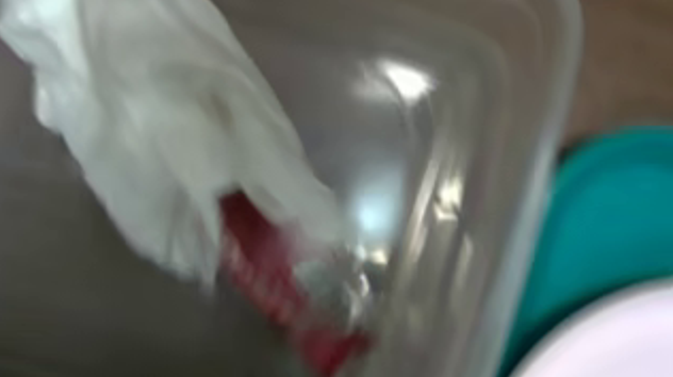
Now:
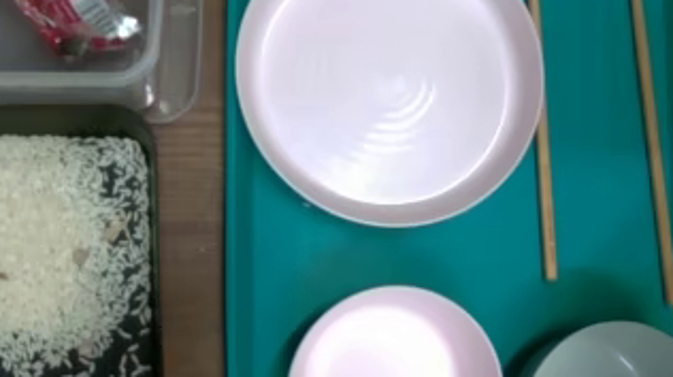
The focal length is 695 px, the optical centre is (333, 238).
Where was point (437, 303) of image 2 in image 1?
out of view
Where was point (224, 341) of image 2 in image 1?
out of view
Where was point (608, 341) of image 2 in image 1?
out of view
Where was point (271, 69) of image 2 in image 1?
out of view
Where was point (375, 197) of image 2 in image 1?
out of view
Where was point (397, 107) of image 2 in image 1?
out of view
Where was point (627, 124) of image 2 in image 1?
out of view
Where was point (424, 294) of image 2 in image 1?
out of view
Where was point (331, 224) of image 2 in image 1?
out of view
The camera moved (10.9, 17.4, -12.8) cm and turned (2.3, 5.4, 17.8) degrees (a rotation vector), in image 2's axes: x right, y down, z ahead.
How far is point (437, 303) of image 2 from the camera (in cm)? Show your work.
In image 1: out of view, so can't triangulate
Depth by eye ≈ 38.9 cm
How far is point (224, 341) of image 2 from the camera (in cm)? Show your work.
In image 1: out of view, so can't triangulate
Depth by eye ≈ 41.0 cm
